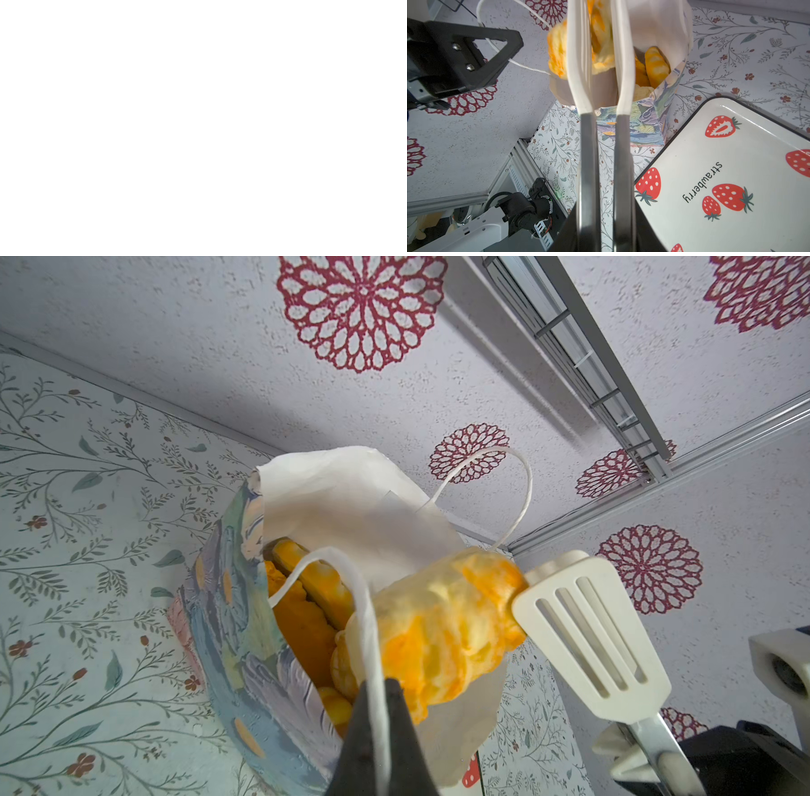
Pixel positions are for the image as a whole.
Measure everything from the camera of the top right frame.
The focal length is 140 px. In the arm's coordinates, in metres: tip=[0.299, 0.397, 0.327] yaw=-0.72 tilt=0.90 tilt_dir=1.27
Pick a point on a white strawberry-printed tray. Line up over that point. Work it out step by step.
White strawberry-printed tray: at (733, 152)
Spot straight below the gripper: (661, 182)
Error right in the picture ≈ 0.154 m
Error up in the picture ≈ 0.057 m
Picture right, in the arm's axes = (cos(yaw), sin(yaw)) = (cos(-0.72), sin(-0.72)) = (0.752, -0.659)
Picture up, in the arm's axes = (-sin(yaw), cos(yaw)) = (0.659, 0.752)
Move = error right · picture right + error up · picture up = 0.154 · (0.752, -0.659) + 0.057 · (0.659, 0.752) = (0.153, -0.059) m
New position = tip + move = (0.299, 0.397) + (0.153, -0.059) = (0.452, 0.338) m
Distance to move = √(0.153² + (-0.059)²) = 0.164 m
Lined up before moving (within 0.02 m)? 0.164 ≥ 0.02, so no
